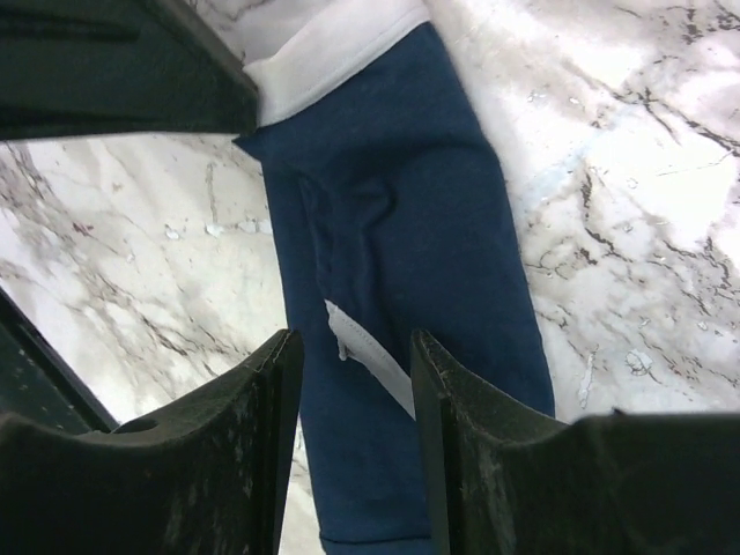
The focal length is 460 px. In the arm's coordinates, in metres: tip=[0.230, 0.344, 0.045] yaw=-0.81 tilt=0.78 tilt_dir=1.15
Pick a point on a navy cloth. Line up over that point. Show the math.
Navy cloth: pixel (391, 213)
Spot straight below the gripper: (364, 333)
Offset right in the picture ≈ 0.009 m
Offset up in the picture ≈ 0.041 m
Picture right, in the arm's axes = (cos(yaw), sin(yaw)) = (cos(-0.81), sin(-0.81)) = (0.689, -0.724)
Picture up, in the arm's axes = (-sin(yaw), cos(yaw)) = (0.724, 0.689)
Move = offset right × picture right + offset up × picture up = 0.009 × (0.689, -0.724) + 0.041 × (0.724, 0.689) = (0.036, 0.022) m
New position = tip + move = (0.230, 0.344) + (0.036, 0.022) = (0.266, 0.366) m
Distance to move = √(0.036² + 0.022²) = 0.042 m
Lined up before the move (within 0.02 m)? 0.042 ≥ 0.02, so no
